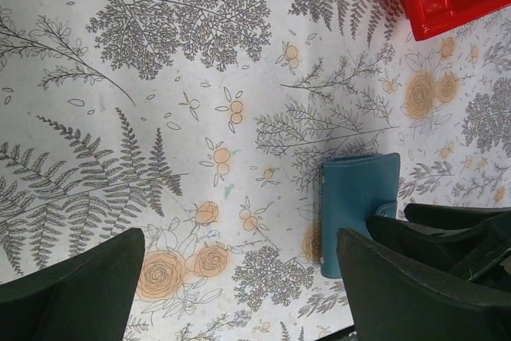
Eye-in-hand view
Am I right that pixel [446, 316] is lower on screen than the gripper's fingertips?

Yes.

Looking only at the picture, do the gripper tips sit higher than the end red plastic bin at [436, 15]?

No.

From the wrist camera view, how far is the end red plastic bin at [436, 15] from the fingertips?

The end red plastic bin at [436, 15] lies roughly 23.9 centimeters from the fingertips.

